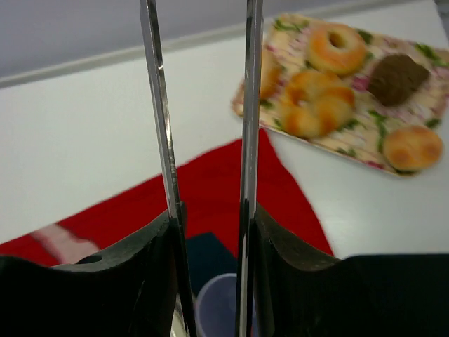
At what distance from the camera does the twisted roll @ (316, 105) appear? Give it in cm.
39.5 cm.
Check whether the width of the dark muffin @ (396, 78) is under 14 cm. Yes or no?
Yes.
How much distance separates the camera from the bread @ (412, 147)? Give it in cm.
35.2 cm.
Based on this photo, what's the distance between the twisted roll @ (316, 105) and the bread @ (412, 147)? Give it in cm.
13.5 cm.
